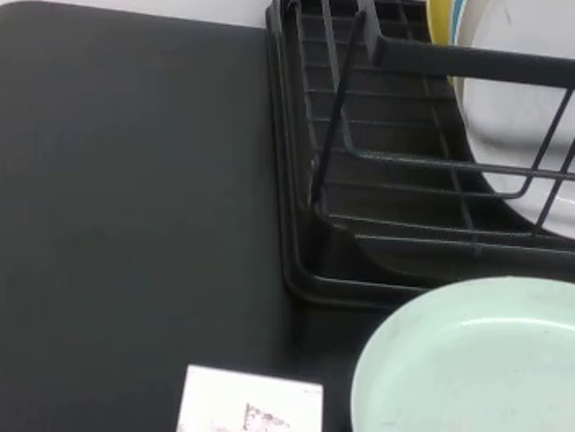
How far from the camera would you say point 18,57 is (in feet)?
1.984

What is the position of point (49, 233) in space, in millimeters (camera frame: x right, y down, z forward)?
(-115, 9, 472)

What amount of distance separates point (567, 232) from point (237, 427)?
216 millimetres

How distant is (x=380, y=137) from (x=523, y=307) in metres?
0.161

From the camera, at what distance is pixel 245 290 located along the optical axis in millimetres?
462

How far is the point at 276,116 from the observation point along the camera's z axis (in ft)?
1.954

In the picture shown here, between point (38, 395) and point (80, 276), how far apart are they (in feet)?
0.249

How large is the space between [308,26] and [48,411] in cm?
36.4

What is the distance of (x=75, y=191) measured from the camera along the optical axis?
0.504 m

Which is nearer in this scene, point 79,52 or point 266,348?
point 266,348

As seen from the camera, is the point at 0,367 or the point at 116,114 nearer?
the point at 0,367

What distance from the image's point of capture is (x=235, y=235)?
49.6cm

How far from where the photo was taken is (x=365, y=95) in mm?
613

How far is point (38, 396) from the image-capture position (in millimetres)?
388

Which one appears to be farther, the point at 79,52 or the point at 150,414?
the point at 79,52

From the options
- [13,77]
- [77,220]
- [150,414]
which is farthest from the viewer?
[13,77]

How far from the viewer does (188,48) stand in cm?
65.2

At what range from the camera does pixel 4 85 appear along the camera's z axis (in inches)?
22.66

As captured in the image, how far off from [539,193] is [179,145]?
0.199 m

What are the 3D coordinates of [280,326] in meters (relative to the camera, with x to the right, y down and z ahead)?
(-0.003, 0.051, 0.446)

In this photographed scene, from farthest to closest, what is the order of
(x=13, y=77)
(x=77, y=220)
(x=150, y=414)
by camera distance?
(x=13, y=77) → (x=77, y=220) → (x=150, y=414)

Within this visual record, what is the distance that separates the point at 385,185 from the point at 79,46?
23.1cm

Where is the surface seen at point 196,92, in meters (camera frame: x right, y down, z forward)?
(-0.056, -0.076, 0.606)
